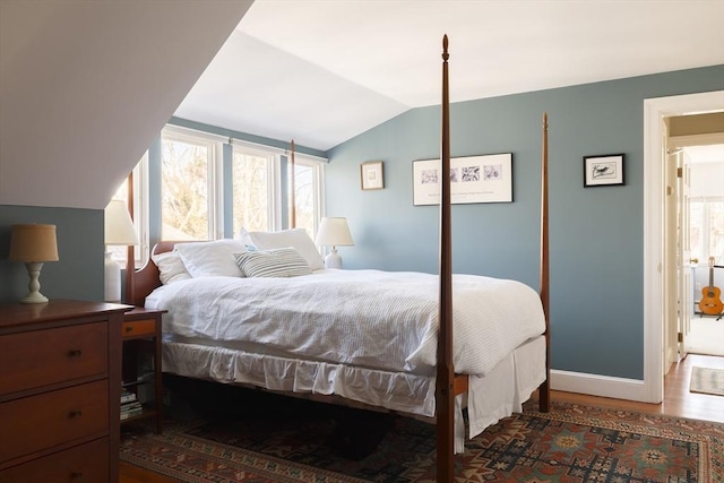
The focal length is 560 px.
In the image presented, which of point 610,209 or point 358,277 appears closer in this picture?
point 358,277

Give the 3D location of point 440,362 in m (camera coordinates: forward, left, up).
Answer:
(2.29, -0.32, -0.49)

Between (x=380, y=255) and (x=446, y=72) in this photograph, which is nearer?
(x=446, y=72)

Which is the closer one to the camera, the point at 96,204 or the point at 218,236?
the point at 96,204

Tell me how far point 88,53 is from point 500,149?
11.0 ft

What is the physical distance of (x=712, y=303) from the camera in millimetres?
7613

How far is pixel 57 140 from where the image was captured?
2.16 meters

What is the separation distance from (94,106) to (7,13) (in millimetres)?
531

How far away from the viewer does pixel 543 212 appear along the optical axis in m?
3.52

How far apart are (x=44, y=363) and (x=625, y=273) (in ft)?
12.0

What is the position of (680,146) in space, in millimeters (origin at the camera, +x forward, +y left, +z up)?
(4805, -2713, 810)

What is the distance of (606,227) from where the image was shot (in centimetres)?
413

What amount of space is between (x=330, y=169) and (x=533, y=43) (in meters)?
2.53

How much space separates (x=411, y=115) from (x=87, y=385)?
3.73 meters

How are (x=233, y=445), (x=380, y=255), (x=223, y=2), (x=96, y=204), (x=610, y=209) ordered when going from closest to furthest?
(x=223, y=2) < (x=96, y=204) < (x=233, y=445) < (x=610, y=209) < (x=380, y=255)

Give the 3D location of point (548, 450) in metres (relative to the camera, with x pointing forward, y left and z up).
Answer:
(2.89, -0.95, -1.07)

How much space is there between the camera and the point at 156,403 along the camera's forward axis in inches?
125

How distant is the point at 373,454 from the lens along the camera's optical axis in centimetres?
286

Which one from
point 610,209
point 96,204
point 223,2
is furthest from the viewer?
point 610,209

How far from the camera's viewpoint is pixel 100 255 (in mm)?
2609

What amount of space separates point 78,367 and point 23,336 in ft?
0.77

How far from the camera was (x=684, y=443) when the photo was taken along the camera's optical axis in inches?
117

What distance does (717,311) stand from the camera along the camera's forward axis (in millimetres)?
7598
